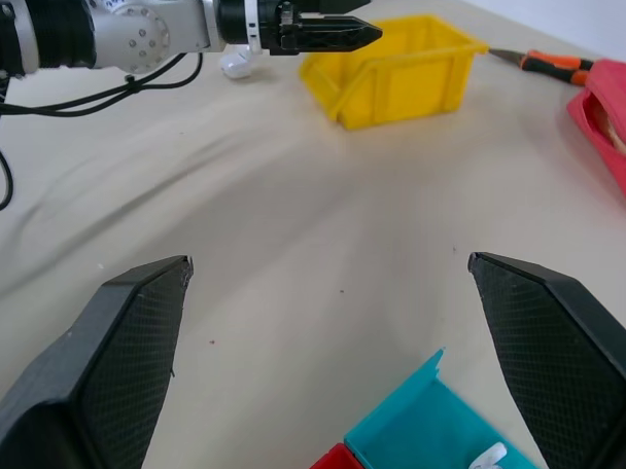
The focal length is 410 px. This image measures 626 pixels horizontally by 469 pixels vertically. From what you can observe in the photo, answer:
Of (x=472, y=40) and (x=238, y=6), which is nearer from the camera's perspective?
(x=238, y=6)

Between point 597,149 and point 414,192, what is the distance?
0.19 m

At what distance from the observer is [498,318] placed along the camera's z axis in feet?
0.30

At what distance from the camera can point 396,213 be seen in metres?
0.33

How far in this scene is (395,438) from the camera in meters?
0.20

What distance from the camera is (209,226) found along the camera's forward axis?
33.1 centimetres

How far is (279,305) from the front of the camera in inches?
10.60

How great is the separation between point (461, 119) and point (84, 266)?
384 millimetres

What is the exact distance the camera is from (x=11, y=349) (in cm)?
25.9

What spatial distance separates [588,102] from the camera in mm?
398

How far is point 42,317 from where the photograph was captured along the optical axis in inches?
10.83

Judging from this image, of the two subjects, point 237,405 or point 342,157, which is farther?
point 342,157

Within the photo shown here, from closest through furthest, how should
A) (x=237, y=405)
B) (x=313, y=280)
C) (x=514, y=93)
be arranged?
(x=237, y=405), (x=313, y=280), (x=514, y=93)

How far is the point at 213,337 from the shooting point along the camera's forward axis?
25.5 centimetres

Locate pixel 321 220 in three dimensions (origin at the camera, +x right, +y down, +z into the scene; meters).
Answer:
(0.007, -0.011, 0.327)

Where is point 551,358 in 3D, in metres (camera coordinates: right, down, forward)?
(0.042, 0.022, 0.070)

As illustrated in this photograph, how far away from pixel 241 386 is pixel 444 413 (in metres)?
0.11

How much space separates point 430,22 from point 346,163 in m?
0.25

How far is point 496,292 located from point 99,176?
399 mm

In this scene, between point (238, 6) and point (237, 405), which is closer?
point (237, 405)

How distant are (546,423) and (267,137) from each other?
390 mm

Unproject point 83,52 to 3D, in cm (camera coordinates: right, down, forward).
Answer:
(-16.1, -12.8, 28.3)

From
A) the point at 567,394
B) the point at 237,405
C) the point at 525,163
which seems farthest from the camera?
the point at 525,163
